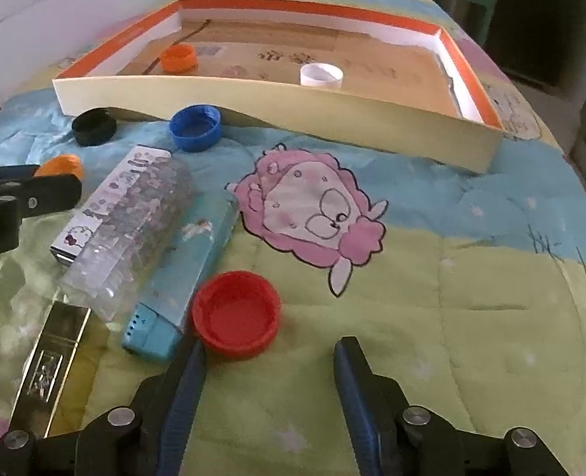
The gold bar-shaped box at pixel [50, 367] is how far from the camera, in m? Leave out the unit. 0.098
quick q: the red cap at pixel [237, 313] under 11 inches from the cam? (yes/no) Yes
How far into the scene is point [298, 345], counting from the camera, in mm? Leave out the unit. 130
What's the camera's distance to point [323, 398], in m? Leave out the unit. 0.117
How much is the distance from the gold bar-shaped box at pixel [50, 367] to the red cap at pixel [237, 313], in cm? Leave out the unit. 7.0
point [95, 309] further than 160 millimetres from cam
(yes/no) No
